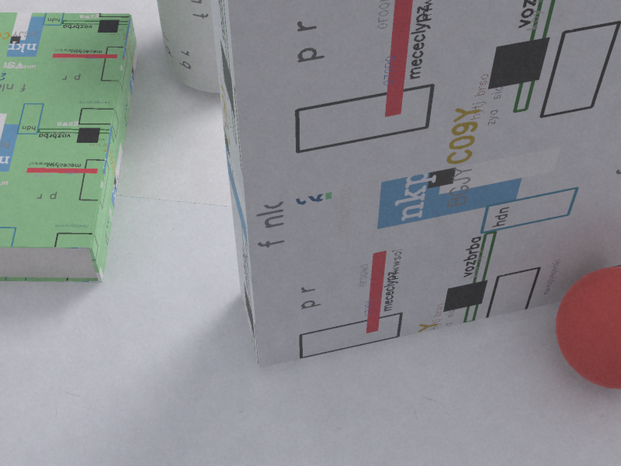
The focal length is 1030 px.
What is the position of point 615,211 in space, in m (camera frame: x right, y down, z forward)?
(0.148, -0.010, 0.502)

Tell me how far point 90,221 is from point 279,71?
0.221 meters

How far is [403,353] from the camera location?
0.546 metres

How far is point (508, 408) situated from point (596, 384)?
1.80 inches

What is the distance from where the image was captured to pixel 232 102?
1.283 feet

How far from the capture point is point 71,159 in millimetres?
579

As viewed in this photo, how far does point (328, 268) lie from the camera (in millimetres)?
479

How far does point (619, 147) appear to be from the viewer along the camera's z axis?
458 millimetres

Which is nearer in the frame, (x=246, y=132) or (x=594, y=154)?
(x=246, y=132)

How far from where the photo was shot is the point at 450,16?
0.366 m

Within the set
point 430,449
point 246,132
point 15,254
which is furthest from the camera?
point 15,254

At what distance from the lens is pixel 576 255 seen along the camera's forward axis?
20.75 inches

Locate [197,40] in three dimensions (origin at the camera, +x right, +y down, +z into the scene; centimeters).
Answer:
(-6.7, -11.4, 61.2)

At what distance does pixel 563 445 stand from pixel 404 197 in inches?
6.42

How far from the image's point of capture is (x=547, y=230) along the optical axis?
500mm

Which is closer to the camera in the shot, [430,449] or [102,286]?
[430,449]

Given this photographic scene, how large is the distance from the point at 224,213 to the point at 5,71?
0.159m

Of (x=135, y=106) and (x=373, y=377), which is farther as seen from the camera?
(x=135, y=106)

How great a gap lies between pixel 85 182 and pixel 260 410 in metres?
0.160

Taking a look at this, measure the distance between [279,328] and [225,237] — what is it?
3.76 inches

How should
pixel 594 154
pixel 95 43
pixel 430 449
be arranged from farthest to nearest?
pixel 95 43
pixel 430 449
pixel 594 154

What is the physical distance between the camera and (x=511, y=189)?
464mm

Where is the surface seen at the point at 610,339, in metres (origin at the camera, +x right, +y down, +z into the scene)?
(0.144, 0.051, 0.494)
